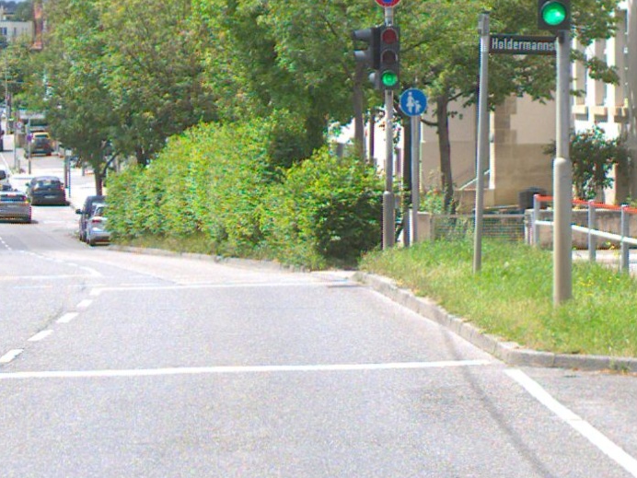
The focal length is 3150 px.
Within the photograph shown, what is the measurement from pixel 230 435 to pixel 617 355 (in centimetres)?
520

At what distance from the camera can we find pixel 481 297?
31.1 m

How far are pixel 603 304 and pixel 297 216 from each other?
2585 cm

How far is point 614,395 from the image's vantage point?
71.6ft

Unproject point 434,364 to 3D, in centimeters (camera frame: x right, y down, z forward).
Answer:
(93, 100, 2550)

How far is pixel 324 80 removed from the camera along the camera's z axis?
53.3 meters

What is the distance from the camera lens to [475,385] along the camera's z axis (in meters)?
22.9

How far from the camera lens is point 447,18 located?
47702 millimetres

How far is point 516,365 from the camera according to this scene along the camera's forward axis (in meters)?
25.1

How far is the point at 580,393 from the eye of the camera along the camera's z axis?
71.8 ft

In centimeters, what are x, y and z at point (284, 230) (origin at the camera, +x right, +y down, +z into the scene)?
(-59, -15, 5617)

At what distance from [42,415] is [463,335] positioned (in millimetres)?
8823

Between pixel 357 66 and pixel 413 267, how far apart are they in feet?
32.7

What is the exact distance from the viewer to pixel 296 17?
163ft

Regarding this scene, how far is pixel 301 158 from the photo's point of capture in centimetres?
5534

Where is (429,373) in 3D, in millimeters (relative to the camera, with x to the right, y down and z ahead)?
(853, 1028, 24432)
